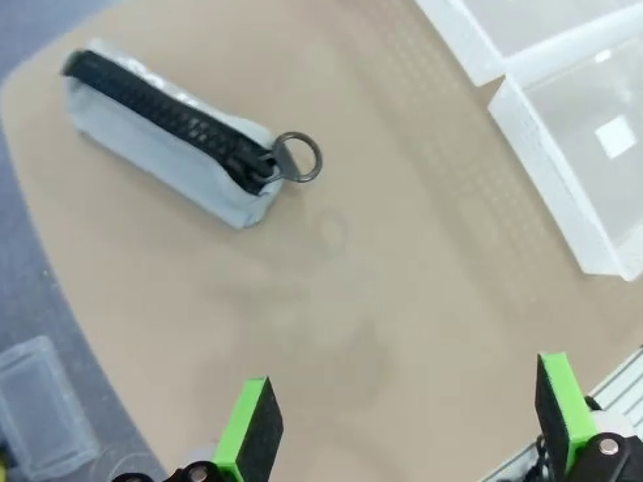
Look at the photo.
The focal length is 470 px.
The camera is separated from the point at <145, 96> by 31.9 cm.
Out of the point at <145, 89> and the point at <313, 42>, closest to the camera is the point at <145, 89>.
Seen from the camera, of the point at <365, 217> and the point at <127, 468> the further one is the point at <127, 468>.
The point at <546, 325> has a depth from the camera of 41.1 cm.
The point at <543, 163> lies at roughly 39.2 cm from the camera.
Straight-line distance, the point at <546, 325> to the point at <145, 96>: 40.0 cm.
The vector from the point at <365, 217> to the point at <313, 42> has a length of 17.9 cm.
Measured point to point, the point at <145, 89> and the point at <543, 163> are 33.9 cm apart.
